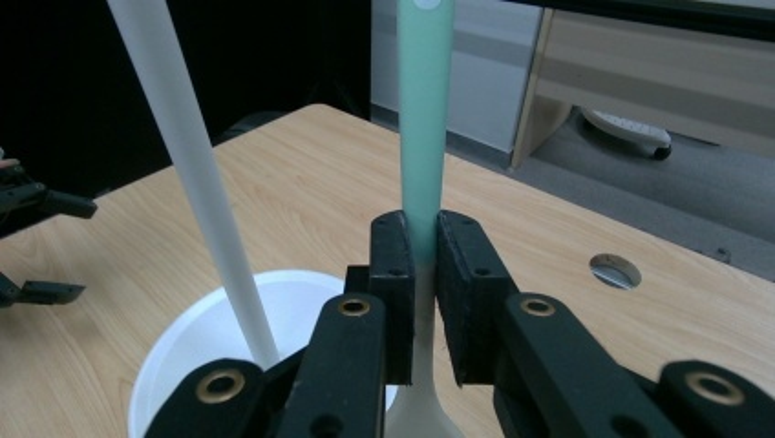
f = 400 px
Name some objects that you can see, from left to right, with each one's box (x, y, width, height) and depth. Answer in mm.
1. white stick: [108, 0, 172, 367]; 143 mm
2. white bowl: [128, 270, 216, 168]; 348 mm

